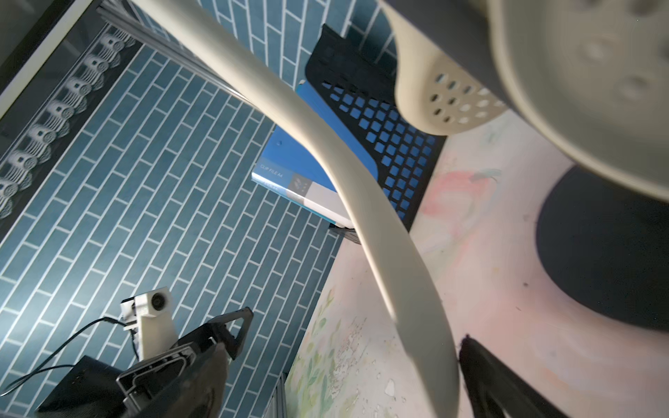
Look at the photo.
left or right of the gripper, the white shaft @ 405,283? -> right
The white shaft @ 405,283 — depth? -> 7.9 centimeters
